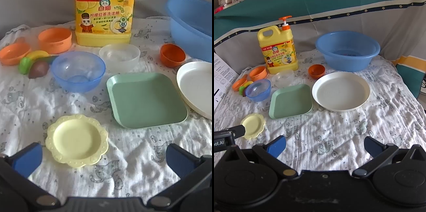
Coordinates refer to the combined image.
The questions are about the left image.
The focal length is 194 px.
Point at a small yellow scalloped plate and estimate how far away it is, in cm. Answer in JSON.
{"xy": [77, 140], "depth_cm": 30.6}
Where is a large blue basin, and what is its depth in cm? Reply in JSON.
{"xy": [207, 28], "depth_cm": 57.9}
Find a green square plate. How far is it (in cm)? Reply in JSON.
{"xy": [146, 100], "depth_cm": 37.6}
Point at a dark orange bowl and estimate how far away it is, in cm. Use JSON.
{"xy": [172, 55], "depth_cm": 46.5}
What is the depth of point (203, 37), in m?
0.395
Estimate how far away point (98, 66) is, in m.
0.394
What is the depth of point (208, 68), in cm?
45.1
